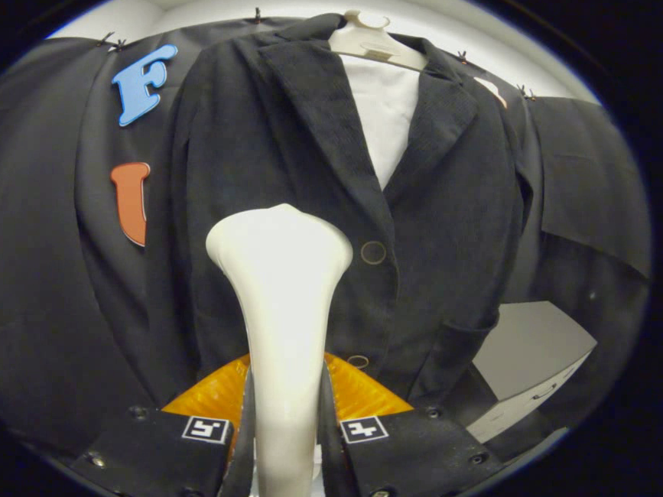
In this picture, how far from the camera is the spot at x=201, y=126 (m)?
0.167 m
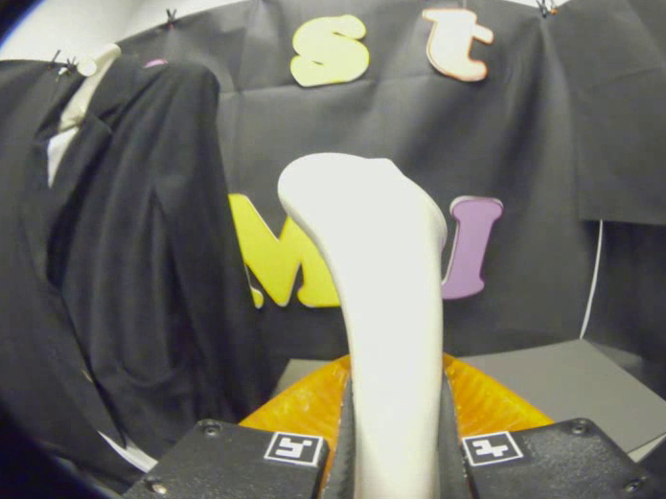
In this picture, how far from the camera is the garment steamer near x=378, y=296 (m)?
0.120 m
